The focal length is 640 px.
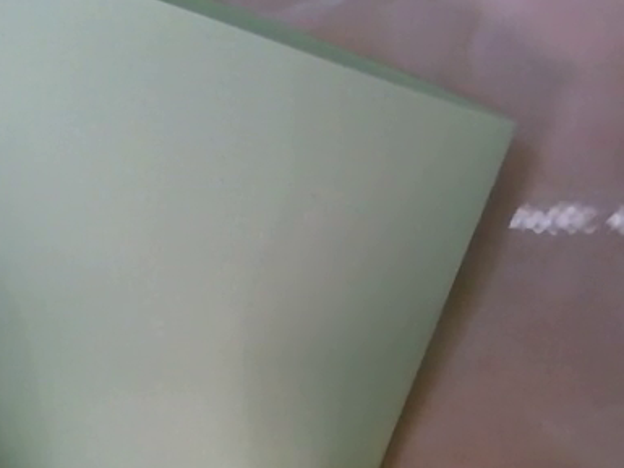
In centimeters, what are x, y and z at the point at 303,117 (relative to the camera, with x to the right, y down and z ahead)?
(-0.1, -1.4, 7.7)

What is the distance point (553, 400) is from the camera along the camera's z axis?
0.07 metres

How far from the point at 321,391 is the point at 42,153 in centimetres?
4.9

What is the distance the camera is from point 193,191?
3.26 inches

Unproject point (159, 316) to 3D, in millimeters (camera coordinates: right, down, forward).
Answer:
(-21, 11, 88)

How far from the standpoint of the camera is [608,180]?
67mm

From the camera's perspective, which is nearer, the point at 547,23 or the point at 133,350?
the point at 547,23

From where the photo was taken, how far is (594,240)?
0.223 ft

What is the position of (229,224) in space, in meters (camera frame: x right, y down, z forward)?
(-0.010, -0.001, 0.082)

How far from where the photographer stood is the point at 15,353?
9.4 centimetres

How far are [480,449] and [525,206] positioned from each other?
30 mm

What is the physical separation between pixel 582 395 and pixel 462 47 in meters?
0.04

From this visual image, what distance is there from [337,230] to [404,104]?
0.02 metres

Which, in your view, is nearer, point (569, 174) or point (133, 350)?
point (569, 174)

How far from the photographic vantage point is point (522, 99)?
0.234 ft

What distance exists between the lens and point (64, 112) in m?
0.09

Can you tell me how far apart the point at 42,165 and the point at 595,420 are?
0.251ft

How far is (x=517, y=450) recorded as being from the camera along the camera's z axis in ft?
0.24

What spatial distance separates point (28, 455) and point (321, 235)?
0.199 ft

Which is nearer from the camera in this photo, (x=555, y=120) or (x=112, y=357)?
(x=555, y=120)

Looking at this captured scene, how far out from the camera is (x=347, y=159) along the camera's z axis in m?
0.08
